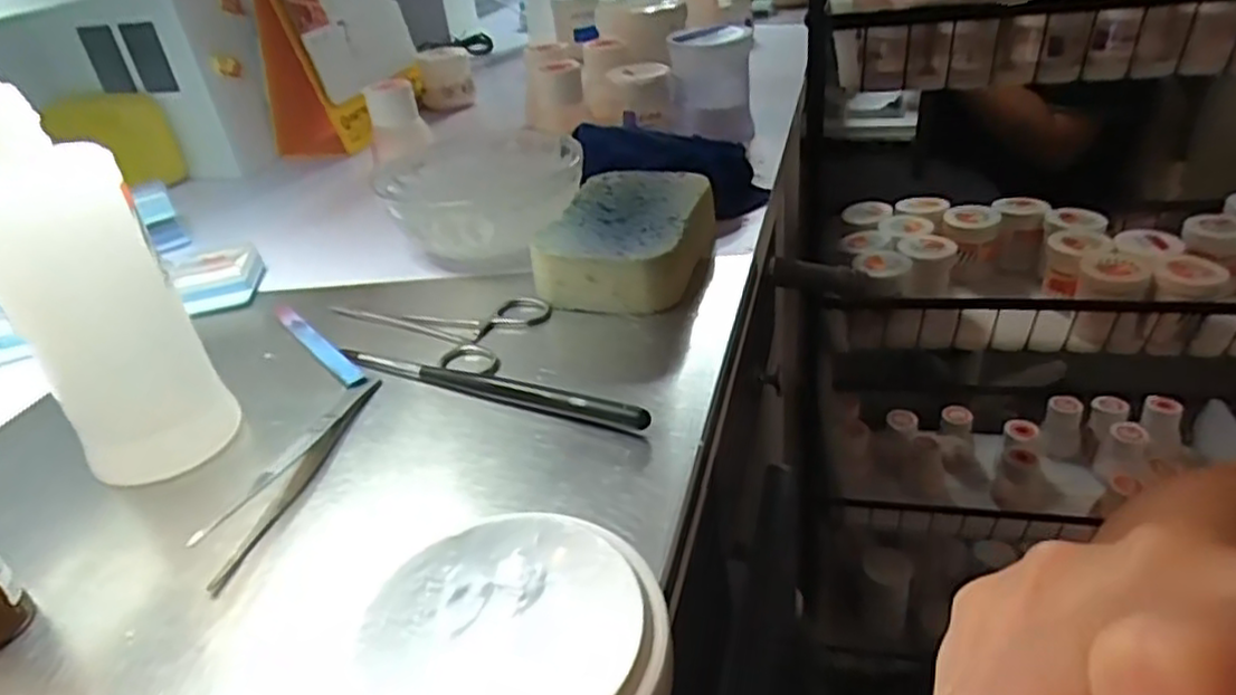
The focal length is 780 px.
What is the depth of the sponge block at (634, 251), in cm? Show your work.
Opposite edges: (531, 243), (713, 243)
Actual size across the view ≈ 10.0 cm
Apparent size = 713 − 531 = 182 px
Distance from the camera = focal length × actual size ÷ apparent size = 780 × 10.0 ÷ 182 = 42.9 cm
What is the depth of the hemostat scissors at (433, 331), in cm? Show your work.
Opposite edges: (338, 314), (551, 305)
Actual size across the view ≈ 11.1 cm
Apparent size = √((551 − 338)² + (314 − 305)²) = 213 px
Distance from the camera = focal length × actual size ÷ apparent size = 780 × 11.1 ÷ 213 = 40.6 cm
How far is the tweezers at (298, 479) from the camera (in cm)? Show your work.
Opposite edges: (379, 379), (205, 591)
Actual size across the view ≈ 10.9 cm
Apparent size = √((379 − 205)² + (591 − 379)²) = 274 px
Distance from the camera = focal length × actual size ÷ apparent size = 780 × 10.9 ÷ 274 = 31.0 cm
